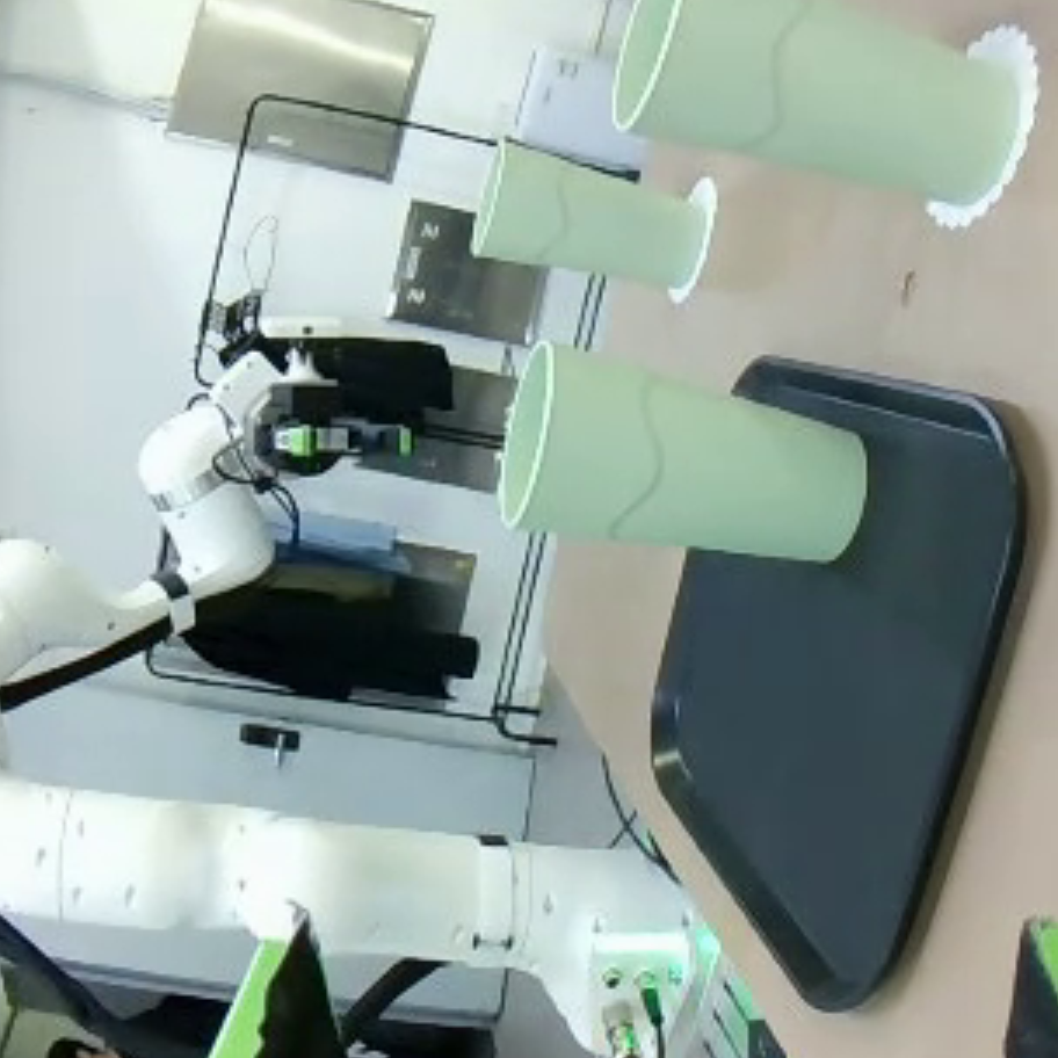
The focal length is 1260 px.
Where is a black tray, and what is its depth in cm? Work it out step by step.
Position in the image: (823, 687)
Edge pixels: (756, 928), (902, 383)
Span in the image = √((902 - 756)² + (928 - 383)²) = 564 px
Real span ≈ 26.5 cm
Distance = focal length × real span / span in the image = 1260 × 26.5 / 564 = 59.2 cm
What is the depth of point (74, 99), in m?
3.697
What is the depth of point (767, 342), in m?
0.737
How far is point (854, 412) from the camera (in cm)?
60.1
